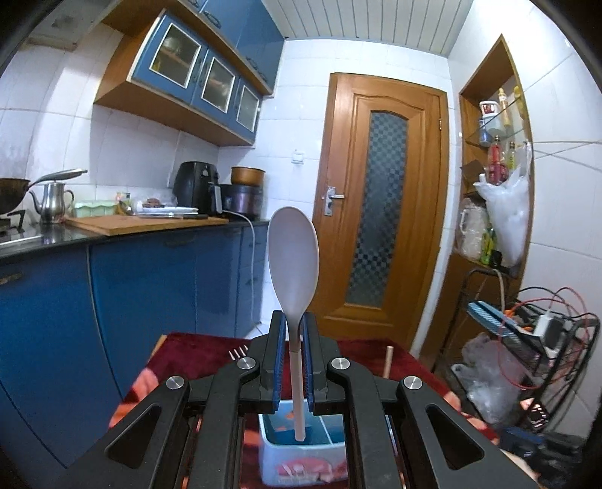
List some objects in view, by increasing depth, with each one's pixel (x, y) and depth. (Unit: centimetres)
metal fork: [238, 353], 42.5 cm
wooden cutting board: [113, 225], 47.4 cm
black air fryer: [195, 185], 103.9 cm
brown pot: [243, 175], 135.0 cm
wooden door: [379, 207], 135.4 cm

